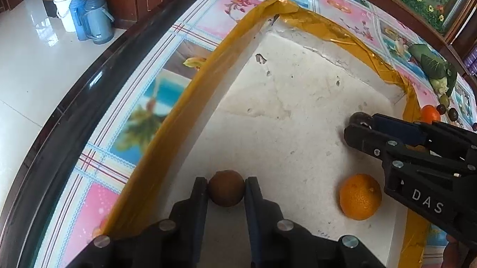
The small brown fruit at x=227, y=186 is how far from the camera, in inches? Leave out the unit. 4.4
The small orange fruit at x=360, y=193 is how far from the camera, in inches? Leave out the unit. 4.5
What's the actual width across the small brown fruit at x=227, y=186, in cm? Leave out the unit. 2.0
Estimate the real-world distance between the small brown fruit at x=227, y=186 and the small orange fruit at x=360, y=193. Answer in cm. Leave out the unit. 8.7
